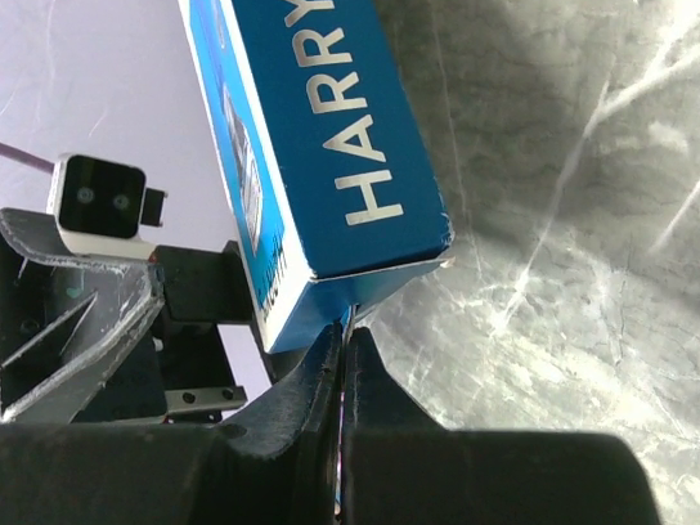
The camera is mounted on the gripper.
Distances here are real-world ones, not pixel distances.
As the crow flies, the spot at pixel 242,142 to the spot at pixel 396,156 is 5.9 cm.
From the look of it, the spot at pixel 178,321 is 24.8 cm from the camera.
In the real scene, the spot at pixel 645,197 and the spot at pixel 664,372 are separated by 5.3 cm, point to point.
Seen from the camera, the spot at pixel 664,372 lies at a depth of 13.9 cm.
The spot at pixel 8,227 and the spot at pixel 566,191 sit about 20.9 cm from each other.
